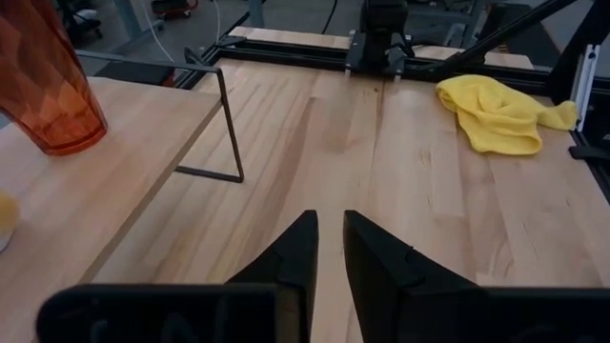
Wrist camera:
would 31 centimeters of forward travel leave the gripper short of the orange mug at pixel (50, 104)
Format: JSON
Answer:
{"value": false}
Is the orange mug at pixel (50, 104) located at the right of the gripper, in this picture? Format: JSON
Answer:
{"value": false}
